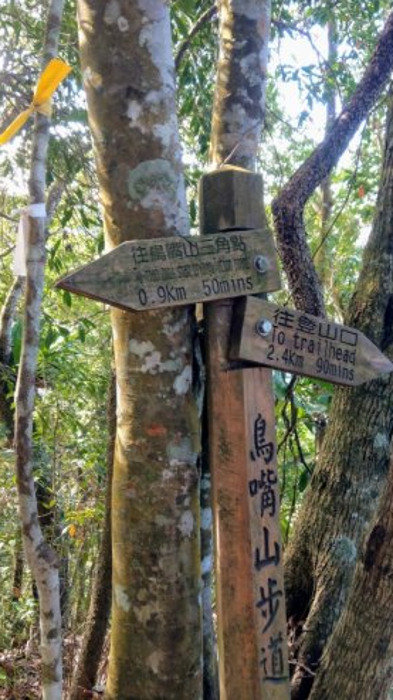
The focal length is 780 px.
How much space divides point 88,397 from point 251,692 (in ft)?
13.0

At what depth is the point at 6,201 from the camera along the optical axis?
7881mm

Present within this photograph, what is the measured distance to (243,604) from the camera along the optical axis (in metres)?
1.77

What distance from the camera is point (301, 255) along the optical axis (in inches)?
106

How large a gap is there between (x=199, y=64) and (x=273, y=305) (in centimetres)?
258

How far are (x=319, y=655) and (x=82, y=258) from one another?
540cm

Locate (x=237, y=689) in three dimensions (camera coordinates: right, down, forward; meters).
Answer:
(0.09, 0.76, 1.77)

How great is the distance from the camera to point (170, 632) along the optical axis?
1.83 meters

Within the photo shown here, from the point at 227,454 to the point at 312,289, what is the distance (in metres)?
1.08

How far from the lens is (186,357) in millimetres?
1833

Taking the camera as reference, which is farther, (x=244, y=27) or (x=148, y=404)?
(x=244, y=27)

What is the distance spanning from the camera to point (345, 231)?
777cm

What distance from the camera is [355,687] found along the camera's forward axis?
2.11 m

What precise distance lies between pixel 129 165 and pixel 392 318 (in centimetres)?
101

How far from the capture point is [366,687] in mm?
2107

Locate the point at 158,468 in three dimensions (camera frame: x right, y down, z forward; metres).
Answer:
(-0.09, 0.27, 1.82)

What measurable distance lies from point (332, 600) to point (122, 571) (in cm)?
87

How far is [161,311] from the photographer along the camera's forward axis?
1.80 m

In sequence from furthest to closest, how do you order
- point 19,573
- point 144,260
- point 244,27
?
point 19,573 → point 244,27 → point 144,260

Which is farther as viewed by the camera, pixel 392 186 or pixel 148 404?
pixel 392 186

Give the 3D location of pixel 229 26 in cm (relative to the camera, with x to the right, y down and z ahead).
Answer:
(10, -96, 228)

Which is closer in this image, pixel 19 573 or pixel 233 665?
pixel 233 665

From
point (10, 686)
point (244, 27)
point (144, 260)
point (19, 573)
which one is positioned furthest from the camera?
point (19, 573)
